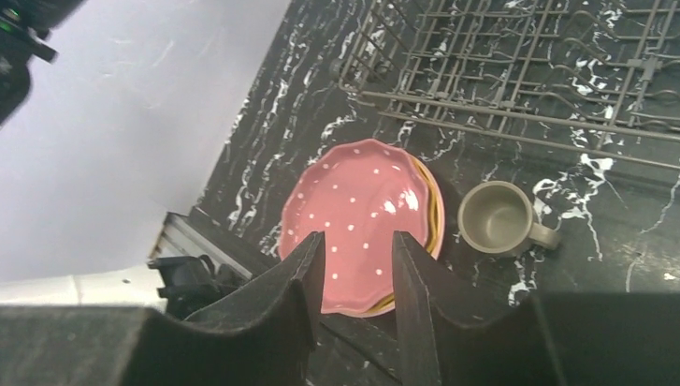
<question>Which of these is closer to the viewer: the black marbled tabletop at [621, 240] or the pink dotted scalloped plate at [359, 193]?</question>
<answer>black marbled tabletop</answer>
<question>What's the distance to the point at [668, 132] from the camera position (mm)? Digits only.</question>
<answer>333</answer>
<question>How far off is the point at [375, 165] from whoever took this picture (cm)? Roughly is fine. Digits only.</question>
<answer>47</answer>
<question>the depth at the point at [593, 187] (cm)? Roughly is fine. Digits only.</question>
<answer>36</answer>
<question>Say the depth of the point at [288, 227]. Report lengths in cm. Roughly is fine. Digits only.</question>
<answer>50</answer>
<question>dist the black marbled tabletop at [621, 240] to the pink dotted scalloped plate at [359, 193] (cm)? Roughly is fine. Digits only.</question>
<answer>26</answer>
